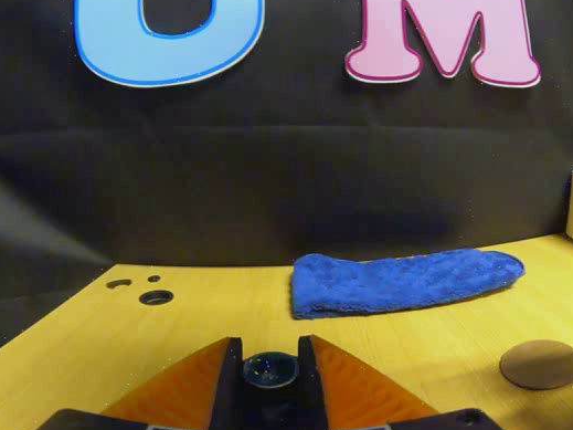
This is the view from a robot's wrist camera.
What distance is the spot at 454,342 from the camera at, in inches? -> ~13.4 in
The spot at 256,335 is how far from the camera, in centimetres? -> ~40.3 cm
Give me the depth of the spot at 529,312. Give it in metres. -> ~0.358 m
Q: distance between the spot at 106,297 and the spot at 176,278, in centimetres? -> ~13.1 cm
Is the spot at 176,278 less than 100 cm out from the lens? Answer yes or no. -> yes
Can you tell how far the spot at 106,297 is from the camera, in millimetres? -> ~490 mm
